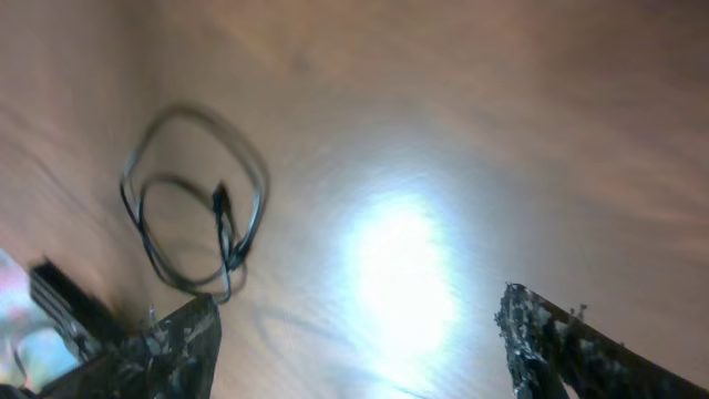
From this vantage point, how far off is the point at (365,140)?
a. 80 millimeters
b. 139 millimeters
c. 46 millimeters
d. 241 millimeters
d. 241 millimeters
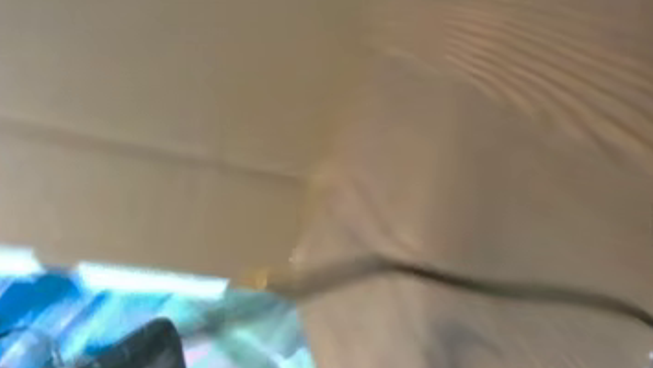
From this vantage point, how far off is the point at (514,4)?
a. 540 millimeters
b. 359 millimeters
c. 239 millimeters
a. 540 millimeters
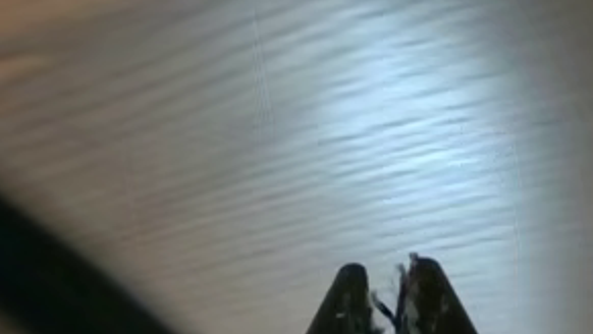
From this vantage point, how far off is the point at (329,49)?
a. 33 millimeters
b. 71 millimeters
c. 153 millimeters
c. 153 millimeters
